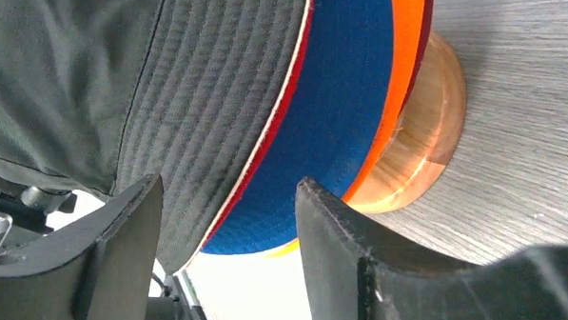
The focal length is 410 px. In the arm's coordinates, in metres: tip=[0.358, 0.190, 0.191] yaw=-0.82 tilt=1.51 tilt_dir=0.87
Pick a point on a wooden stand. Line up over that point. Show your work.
Wooden stand: pixel (417, 154)
Where the gripper would land: (523, 250)
Error right in the picture ≈ -0.032 m
Error up in the picture ≈ 0.070 m
Picture right, in the arm's axes = (cos(yaw), sin(yaw)) = (cos(-0.82), sin(-0.82)) = (0.682, -0.731)
Picture up, in the arm's axes = (-sin(yaw), cos(yaw)) = (0.731, 0.682)
Move = error right × picture right + error up × picture up = -0.032 × (0.682, -0.731) + 0.070 × (0.731, 0.682) = (0.029, 0.071) m
New position = tip + move = (0.358, 0.190) + (0.029, 0.071) = (0.387, 0.261) m
Length of the move = √(0.029² + 0.071²) = 0.077 m
Lined up before moving (within 0.02 m)? 0.077 ≥ 0.02, so no
